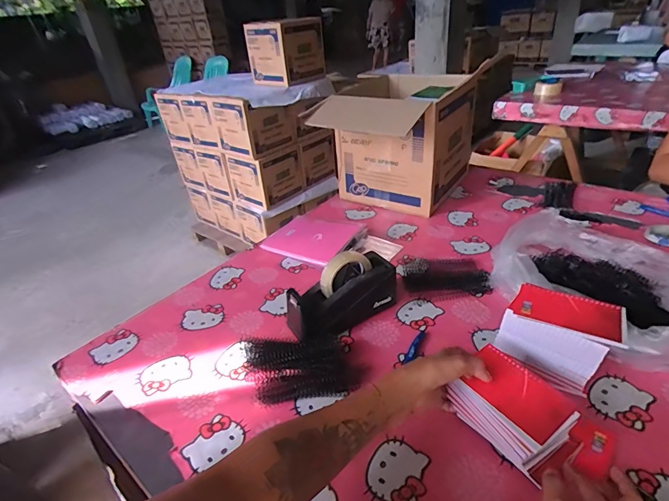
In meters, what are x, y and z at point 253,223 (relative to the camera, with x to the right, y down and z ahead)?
(-0.502, -0.167, 2.446)

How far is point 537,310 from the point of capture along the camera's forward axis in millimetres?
572

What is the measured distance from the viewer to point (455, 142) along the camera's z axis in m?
1.09

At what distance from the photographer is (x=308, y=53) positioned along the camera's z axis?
8.028 feet

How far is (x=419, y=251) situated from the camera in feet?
3.12

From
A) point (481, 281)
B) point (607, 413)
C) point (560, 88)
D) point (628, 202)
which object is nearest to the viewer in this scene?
point (607, 413)

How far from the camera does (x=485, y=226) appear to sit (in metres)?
1.01

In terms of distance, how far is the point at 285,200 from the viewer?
247.9 centimetres

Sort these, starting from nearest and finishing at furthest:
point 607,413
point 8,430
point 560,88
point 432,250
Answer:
point 607,413, point 432,250, point 8,430, point 560,88

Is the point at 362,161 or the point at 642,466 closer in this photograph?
the point at 642,466

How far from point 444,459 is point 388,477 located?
0.08 metres

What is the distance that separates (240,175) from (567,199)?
71.28 inches

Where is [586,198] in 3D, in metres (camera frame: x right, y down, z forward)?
(0.685, -0.142, 1.076)

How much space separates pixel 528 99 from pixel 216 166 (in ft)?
6.17

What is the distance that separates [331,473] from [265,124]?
205.7cm

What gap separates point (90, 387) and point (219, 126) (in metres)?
1.99

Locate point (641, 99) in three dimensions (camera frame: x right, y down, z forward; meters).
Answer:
(1.589, -0.783, 2.045)

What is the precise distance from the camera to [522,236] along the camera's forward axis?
0.78m

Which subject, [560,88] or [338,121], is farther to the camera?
[560,88]

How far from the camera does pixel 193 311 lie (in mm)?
809

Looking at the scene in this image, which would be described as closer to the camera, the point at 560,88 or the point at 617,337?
the point at 617,337

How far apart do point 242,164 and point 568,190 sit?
176.8cm

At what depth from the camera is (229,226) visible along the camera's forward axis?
9.298ft
